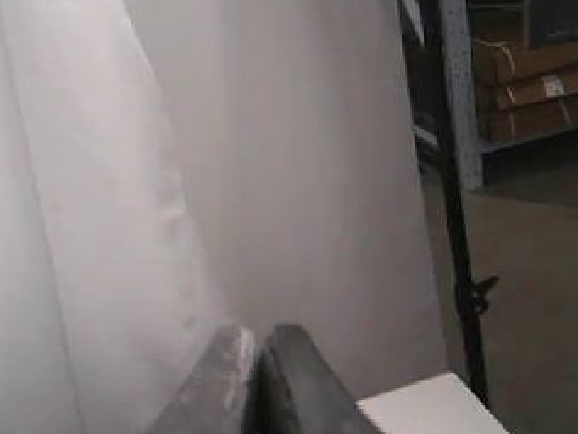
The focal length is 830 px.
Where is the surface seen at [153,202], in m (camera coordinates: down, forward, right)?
(-0.014, 0.826, -0.135)

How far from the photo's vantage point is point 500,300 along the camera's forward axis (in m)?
2.628

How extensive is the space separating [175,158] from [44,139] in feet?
0.425

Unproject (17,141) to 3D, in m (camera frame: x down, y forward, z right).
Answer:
(-0.073, 0.799, -0.264)

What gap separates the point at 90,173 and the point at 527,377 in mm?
1726

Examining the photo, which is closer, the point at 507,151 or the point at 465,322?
the point at 465,322

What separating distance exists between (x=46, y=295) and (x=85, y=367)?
88mm

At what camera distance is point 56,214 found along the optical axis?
0.818 meters

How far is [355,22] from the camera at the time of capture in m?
0.888

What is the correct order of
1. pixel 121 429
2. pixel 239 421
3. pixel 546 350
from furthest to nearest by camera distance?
1. pixel 546 350
2. pixel 121 429
3. pixel 239 421

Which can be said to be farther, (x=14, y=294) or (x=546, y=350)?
(x=546, y=350)

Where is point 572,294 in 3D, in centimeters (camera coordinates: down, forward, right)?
(23.3, 260.0, 85.5)

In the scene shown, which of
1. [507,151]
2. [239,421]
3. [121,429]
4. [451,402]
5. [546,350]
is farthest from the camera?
[507,151]

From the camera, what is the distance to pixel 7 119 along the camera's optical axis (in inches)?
31.19

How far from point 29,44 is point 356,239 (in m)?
0.421

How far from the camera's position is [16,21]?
75.5 centimetres

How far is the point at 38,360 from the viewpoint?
863 millimetres

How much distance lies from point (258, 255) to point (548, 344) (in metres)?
1.655

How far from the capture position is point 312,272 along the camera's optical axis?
3.125 ft

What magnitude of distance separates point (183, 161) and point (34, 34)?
19.8 cm

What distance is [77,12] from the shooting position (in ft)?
2.464

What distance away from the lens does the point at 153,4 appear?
0.819 m

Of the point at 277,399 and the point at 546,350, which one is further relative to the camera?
the point at 546,350
